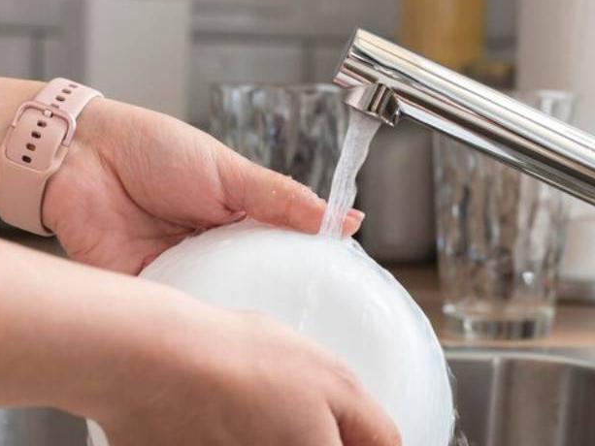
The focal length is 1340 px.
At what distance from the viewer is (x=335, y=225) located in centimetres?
62

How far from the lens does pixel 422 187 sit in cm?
140

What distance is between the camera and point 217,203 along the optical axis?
70 centimetres

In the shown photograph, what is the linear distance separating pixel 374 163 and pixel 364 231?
77 millimetres

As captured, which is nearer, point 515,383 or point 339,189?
point 339,189

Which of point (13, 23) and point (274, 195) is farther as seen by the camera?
point (13, 23)

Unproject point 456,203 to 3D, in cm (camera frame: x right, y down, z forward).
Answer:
(12, -2, 101)

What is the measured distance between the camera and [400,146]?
1.39m

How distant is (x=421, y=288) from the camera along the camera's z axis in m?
1.25

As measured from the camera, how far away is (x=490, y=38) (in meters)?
1.83

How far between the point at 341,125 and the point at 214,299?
564mm

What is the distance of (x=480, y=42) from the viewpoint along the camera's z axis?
70.0 inches

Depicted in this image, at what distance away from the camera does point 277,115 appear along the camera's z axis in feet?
3.61

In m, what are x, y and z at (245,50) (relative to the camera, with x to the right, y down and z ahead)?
(-0.07, -0.24, 1.85)

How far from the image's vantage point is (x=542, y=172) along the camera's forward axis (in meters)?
0.64

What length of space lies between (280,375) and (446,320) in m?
0.57

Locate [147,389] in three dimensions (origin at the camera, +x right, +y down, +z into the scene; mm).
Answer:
(-49, 54, 437)

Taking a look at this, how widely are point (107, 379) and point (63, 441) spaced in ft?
1.26

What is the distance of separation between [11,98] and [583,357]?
402 millimetres

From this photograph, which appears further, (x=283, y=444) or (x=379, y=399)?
(x=379, y=399)

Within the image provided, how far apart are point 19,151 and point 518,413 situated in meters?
0.36

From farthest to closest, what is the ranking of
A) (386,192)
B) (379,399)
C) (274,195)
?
(386,192) > (274,195) > (379,399)

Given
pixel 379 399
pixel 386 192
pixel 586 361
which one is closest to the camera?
pixel 379 399
